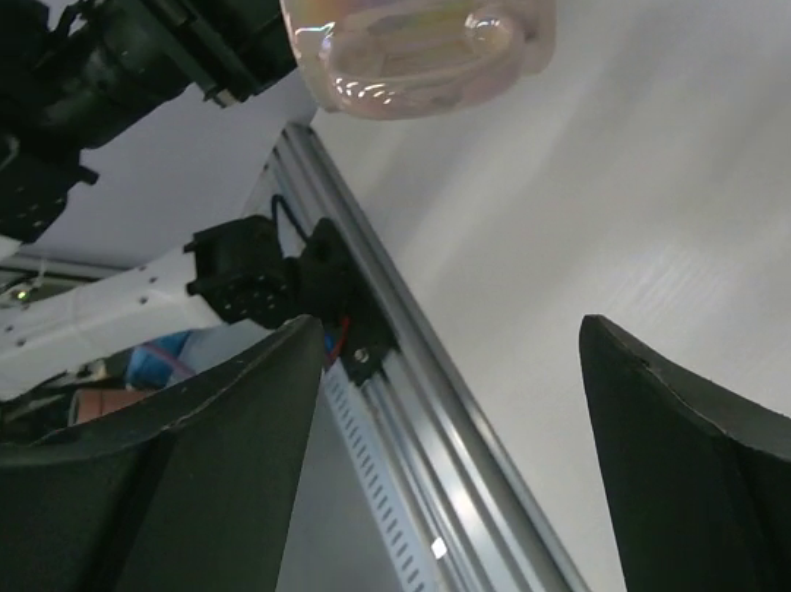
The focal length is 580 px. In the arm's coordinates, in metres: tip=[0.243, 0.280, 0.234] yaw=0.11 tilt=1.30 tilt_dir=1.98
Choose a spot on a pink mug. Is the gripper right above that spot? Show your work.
Pink mug: pixel (421, 8)
Where the gripper would land: (760, 374)
Error right in the image ≈ -0.046 m
Error up in the image ≈ 0.142 m
Image right, in the arm's axes = (cos(yaw), sin(yaw)) = (cos(0.11), sin(0.11)) = (0.994, 0.110)
Image up, in the arm's axes = (-sin(yaw), cos(yaw)) = (-0.110, 0.994)
Move = error right × image right + error up × image up = -0.046 × (0.994, 0.110) + 0.142 × (-0.110, 0.994) = (-0.061, 0.136) m
Target = tip + move = (0.243, 0.280) + (-0.061, 0.136) = (0.182, 0.416) m
Length of the move = √((-0.061)² + 0.136²) = 0.149 m
Lined up (within 0.02 m)? 0.149 ≥ 0.02, so no
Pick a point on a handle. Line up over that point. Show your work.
Handle: pixel (451, 88)
Where the gripper would land: (760, 374)
Error right in the image ≈ -0.051 m
Error up in the image ≈ 0.114 m
Image right, in the arm's axes = (cos(yaw), sin(yaw)) = (cos(0.11), sin(0.11)) = (0.994, 0.110)
Image up, in the arm's axes = (-sin(yaw), cos(yaw)) = (-0.110, 0.994)
Move = error right × image right + error up × image up = -0.051 × (0.994, 0.110) + 0.114 × (-0.110, 0.994) = (-0.063, 0.108) m
Target = tip + move = (0.243, 0.280) + (-0.063, 0.108) = (0.180, 0.388) m
Length of the move = √((-0.063)² + 0.108²) = 0.125 m
Lined up before the move (within 0.02 m)? 0.125 ≥ 0.02, so no
